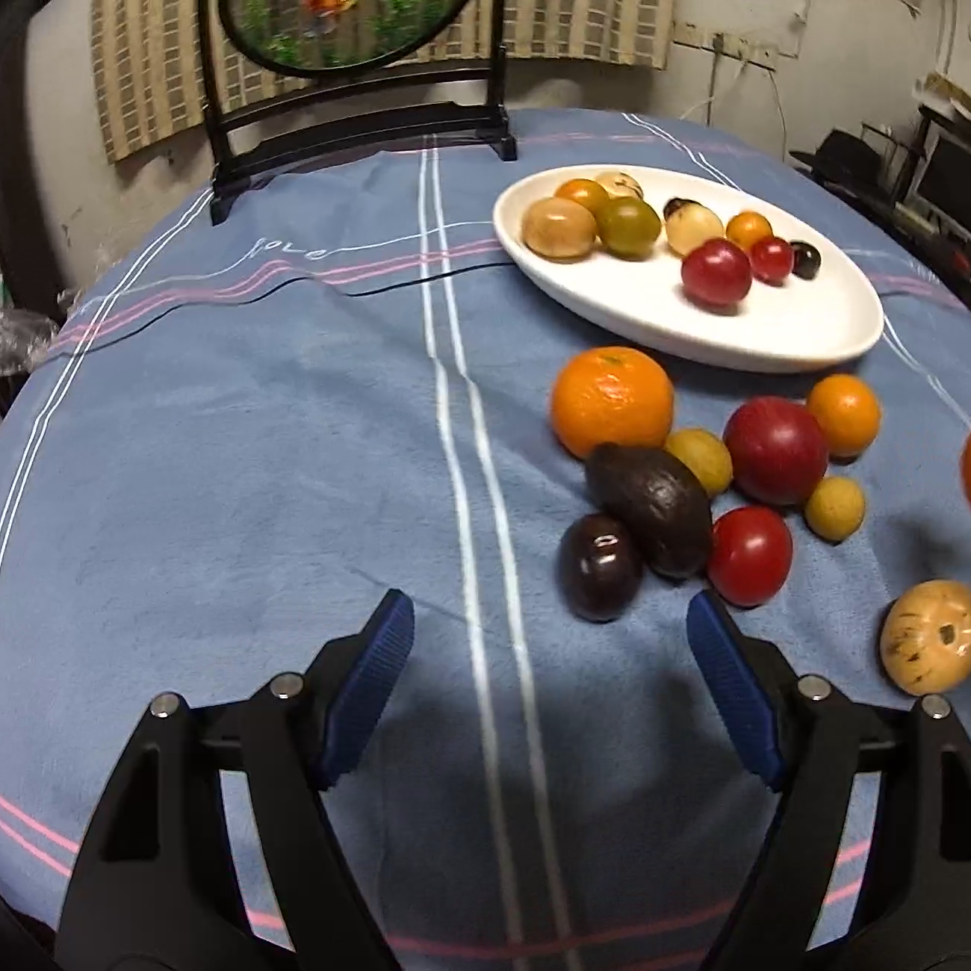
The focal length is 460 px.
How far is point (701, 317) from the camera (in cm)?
23.2
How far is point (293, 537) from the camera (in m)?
0.146
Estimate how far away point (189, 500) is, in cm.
15.0
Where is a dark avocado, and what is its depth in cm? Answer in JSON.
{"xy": [650, 509], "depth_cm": 12.5}
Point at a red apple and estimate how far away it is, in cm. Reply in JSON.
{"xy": [775, 450], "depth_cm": 14.6}
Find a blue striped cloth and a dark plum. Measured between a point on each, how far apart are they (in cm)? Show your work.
Blue striped cloth: at (251, 449), depth ≈ 16.8 cm
Dark plum: at (600, 566), depth ≈ 12.6 cm
Offset in the image plane ≈ 14.7 cm
Depth offset = 16.8 - 12.6 = 4.2 cm
Straight-line distance = sqrt(offset in the image plane^2 + depth offset^2) = sqrt(14.7^2 + 4.2^2) = 15.3 cm
